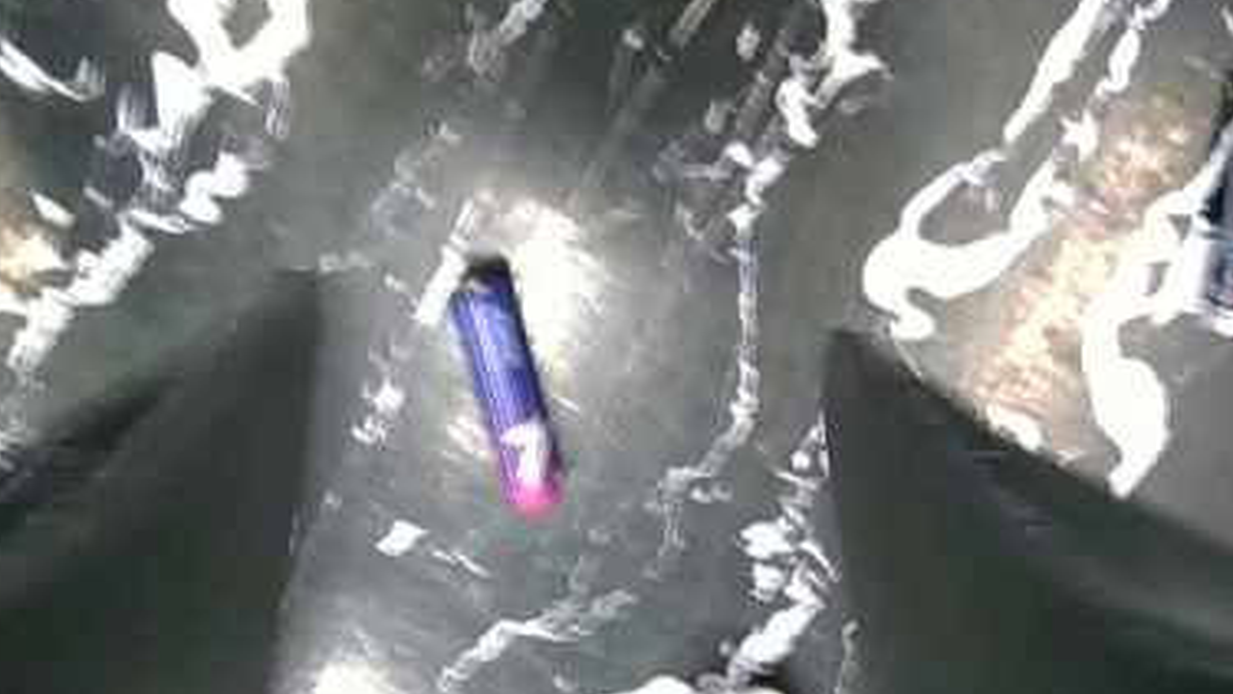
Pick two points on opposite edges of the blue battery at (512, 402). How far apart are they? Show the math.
Physical size ≈ 4.7 cm
Edges: (472, 261), (542, 508)
Size in the image = √((542 - 472)² + (508 - 261)²) = 257 px
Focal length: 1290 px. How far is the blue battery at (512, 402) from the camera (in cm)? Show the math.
Distance from the camera = focal length · physical size / size in the image = 1290 · 4.7 / 257 = 23.6 cm
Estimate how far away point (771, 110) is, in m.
0.218
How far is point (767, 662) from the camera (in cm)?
25.2
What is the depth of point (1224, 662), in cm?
6.6
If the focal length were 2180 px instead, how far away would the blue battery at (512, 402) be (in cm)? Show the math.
Distance from the camera = focal length · physical size / size in the image = 2180 · 4.7 / 257 = 39.9 cm
